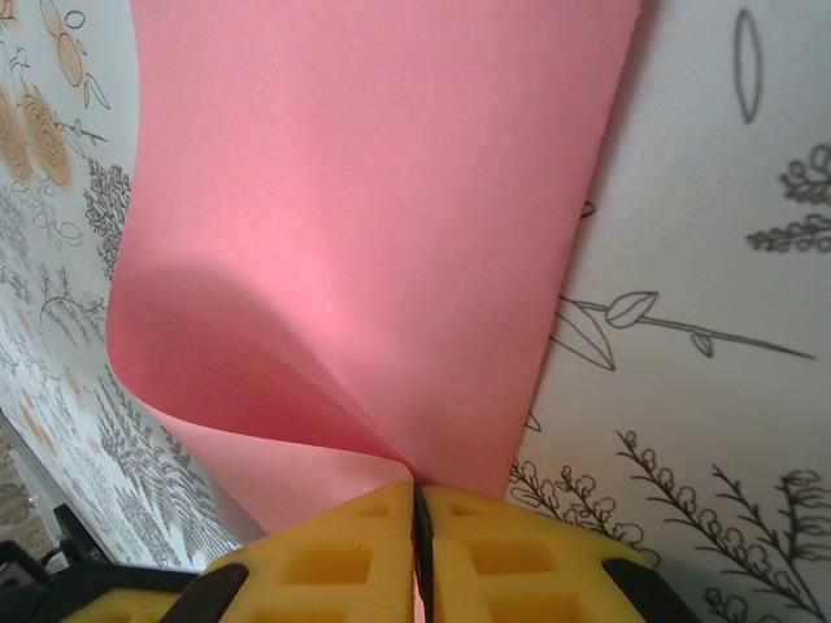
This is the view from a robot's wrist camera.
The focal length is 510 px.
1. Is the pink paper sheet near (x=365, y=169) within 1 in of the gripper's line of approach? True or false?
false
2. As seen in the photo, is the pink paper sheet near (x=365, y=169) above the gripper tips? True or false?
true
